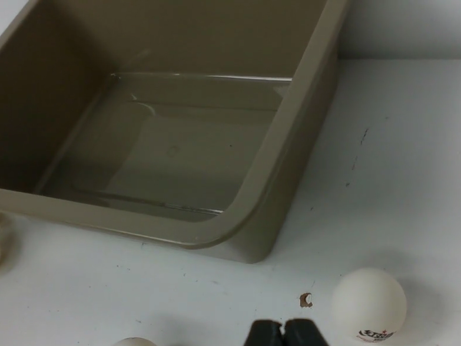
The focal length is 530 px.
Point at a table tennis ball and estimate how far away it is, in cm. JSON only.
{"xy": [369, 302], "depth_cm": 27.6}
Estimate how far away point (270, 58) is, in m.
0.440
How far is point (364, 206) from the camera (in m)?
0.353
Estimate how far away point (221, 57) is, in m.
0.462
